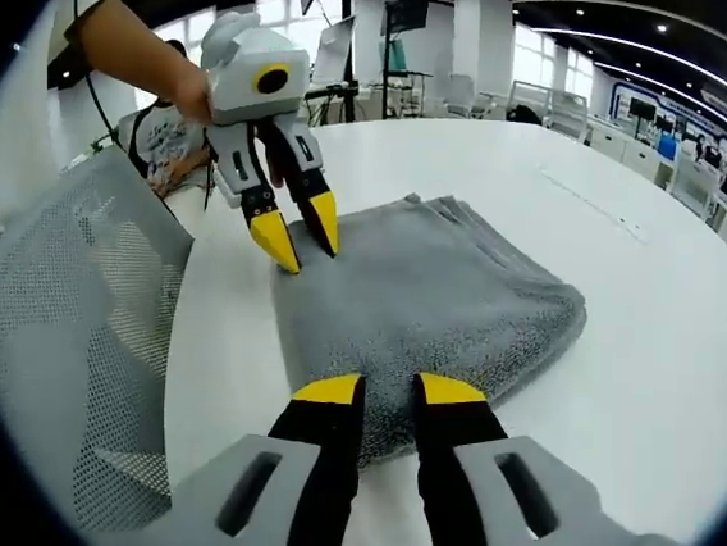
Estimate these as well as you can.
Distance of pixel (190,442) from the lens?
Looks like 121 millimetres.

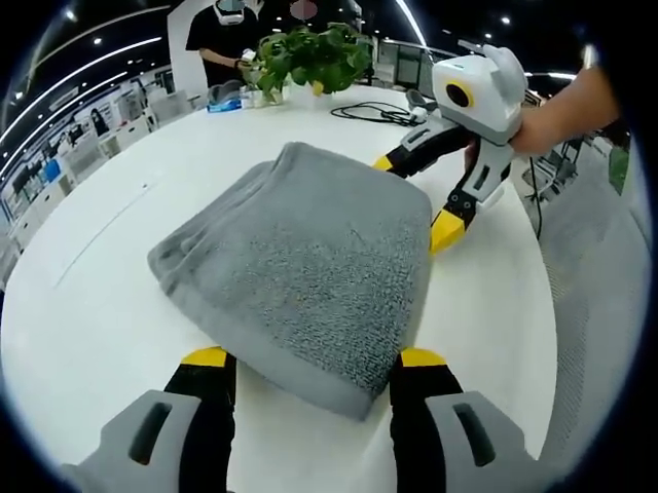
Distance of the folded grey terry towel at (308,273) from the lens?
Looks like 128 millimetres.

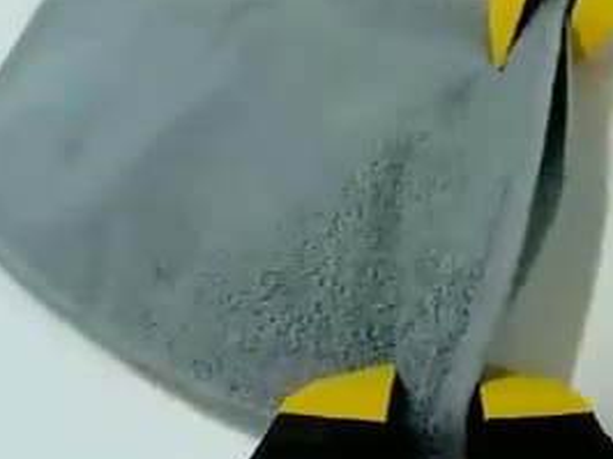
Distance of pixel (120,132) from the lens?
Looks like 208 millimetres.

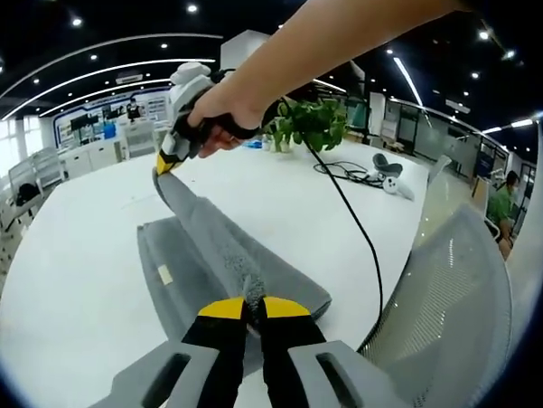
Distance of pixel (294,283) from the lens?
Looks like 242 millimetres.

